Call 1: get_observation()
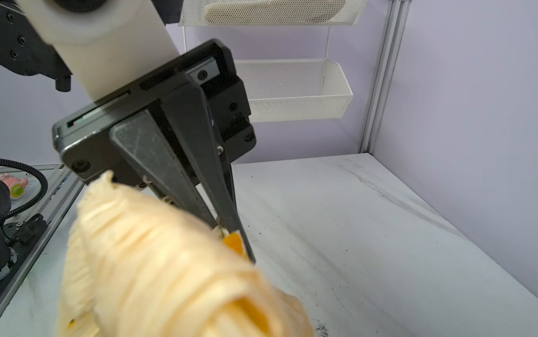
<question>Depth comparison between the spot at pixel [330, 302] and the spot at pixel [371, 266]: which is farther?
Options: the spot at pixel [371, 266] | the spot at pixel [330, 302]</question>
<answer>the spot at pixel [371, 266]</answer>
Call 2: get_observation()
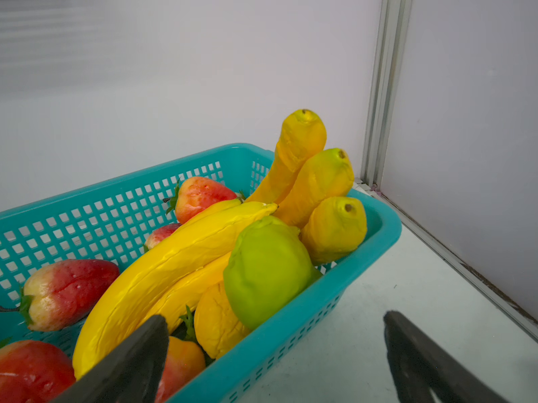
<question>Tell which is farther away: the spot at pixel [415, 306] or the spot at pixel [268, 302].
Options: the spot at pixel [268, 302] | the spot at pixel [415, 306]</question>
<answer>the spot at pixel [415, 306]</answer>
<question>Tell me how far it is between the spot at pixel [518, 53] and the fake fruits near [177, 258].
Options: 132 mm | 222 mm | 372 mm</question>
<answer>372 mm</answer>
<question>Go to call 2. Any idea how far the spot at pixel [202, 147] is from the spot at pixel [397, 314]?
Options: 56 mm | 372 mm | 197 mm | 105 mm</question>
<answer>372 mm</answer>
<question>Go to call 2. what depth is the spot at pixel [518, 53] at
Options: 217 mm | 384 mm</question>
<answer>217 mm</answer>
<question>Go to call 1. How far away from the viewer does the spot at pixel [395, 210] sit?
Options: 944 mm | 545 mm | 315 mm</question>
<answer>545 mm</answer>
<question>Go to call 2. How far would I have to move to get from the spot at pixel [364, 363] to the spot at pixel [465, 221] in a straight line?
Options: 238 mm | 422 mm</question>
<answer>238 mm</answer>
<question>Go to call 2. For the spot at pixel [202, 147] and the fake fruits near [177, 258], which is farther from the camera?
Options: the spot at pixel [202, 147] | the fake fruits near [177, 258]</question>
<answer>the spot at pixel [202, 147]</answer>
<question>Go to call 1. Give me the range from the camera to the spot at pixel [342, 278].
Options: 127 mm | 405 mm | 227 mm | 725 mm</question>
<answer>405 mm</answer>
